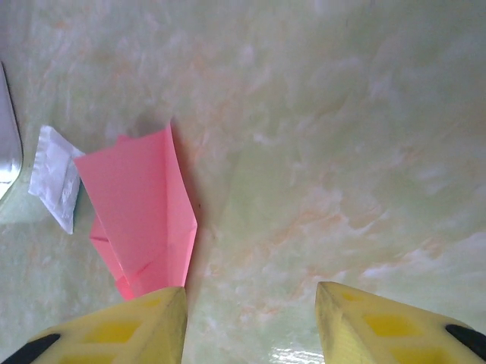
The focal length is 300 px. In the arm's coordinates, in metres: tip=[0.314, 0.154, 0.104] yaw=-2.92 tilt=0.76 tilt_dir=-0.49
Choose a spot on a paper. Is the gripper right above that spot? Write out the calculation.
Paper: at (142, 235)
Spot straight below the gripper: (349, 247)
Error right in the picture ≈ -0.153 m
Error up in the picture ≈ 0.002 m
Picture right, in the arm's axes = (cos(yaw), sin(yaw)) = (cos(-2.92), sin(-2.92)) = (-0.976, -0.220)
Picture up, in the arm's axes = (-sin(yaw), cos(yaw)) = (0.220, -0.976)
Move = error right × picture right + error up × picture up = -0.153 × (-0.976, -0.220) + 0.002 × (0.220, -0.976) = (0.150, 0.032) m
New position = tip + move = (0.314, 0.154) + (0.150, 0.032) = (0.464, 0.186) m
Distance to move = √(0.150² + 0.032²) = 0.153 m
Lined up (within 0.02 m)? 0.153 ≥ 0.02, so no
